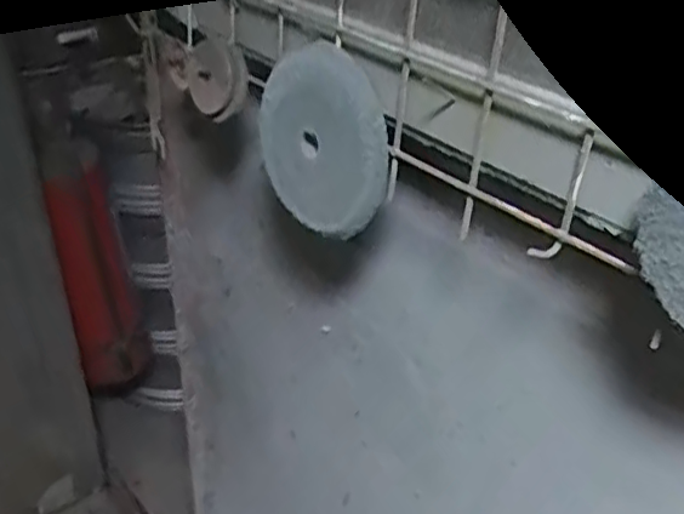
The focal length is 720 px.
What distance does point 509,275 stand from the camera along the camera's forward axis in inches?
16.60

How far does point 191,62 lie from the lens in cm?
50.8

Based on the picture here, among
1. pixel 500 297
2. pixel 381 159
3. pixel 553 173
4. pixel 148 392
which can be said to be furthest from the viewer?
pixel 148 392

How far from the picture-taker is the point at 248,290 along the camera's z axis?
662 mm

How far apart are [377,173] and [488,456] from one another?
8.59 inches

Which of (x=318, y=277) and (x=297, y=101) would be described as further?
(x=318, y=277)

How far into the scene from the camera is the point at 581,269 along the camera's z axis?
0.379 m

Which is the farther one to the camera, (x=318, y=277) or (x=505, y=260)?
(x=318, y=277)

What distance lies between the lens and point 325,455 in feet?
2.140

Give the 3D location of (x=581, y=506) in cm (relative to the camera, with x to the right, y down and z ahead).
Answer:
(14.8, 15.4, 44.1)

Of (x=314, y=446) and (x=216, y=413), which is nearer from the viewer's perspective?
(x=314, y=446)

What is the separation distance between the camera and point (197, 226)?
2.154 ft

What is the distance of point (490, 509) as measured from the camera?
0.500 meters

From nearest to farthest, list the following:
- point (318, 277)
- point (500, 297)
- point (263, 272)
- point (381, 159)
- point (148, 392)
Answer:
1. point (381, 159)
2. point (500, 297)
3. point (318, 277)
4. point (263, 272)
5. point (148, 392)

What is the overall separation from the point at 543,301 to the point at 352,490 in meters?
0.307

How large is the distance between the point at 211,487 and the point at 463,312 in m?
0.574

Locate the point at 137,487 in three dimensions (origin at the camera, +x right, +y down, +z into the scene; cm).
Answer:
(-44.0, 49.7, 154.0)

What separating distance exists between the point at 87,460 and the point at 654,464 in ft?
4.315

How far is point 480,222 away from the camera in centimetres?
41.4

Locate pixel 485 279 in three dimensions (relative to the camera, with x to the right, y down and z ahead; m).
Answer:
(0.088, 0.014, 0.439)

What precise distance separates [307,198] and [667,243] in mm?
220

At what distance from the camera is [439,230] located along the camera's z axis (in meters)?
0.444

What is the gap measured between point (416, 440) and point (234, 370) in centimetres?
24.5
